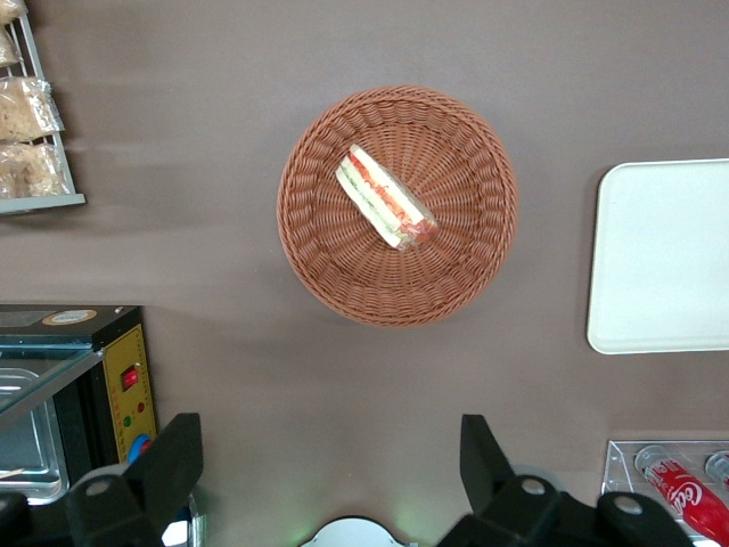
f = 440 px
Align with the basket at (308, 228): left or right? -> left
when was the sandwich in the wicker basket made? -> Can't tell from the photo when it was made.
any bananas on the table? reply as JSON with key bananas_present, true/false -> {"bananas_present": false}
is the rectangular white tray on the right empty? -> Yes, the white tray is empty.
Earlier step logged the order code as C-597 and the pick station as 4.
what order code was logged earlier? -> The logged order code was C-597.
